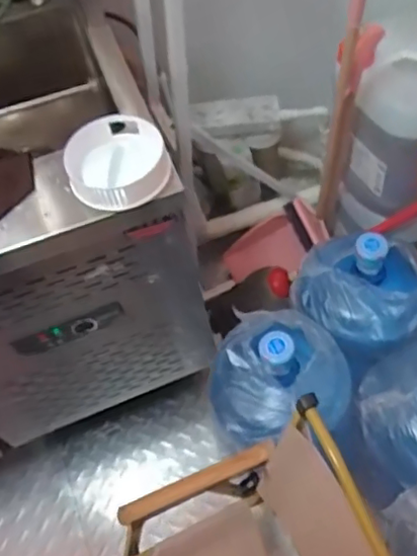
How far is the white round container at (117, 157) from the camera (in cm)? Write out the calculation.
Endpoints: (63, 164), (172, 164)
Real size ≈ 14.1 cm
Size in the image = 172 − 63 = 109 px
Focal length ≈ 610 px
Depth = focal length × real size ÷ size in the image = 610 × 14.1 ÷ 109 = 78.9 cm
